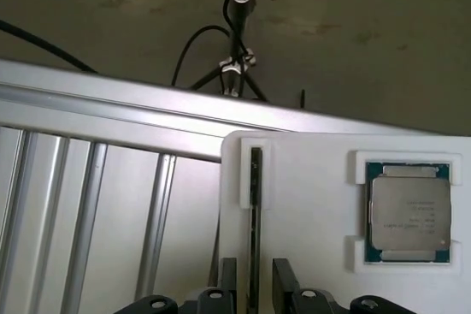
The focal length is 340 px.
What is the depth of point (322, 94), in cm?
106.5
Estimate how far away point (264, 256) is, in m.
0.183
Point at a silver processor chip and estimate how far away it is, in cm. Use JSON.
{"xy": [411, 208], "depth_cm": 17.4}
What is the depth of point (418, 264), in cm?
17.6
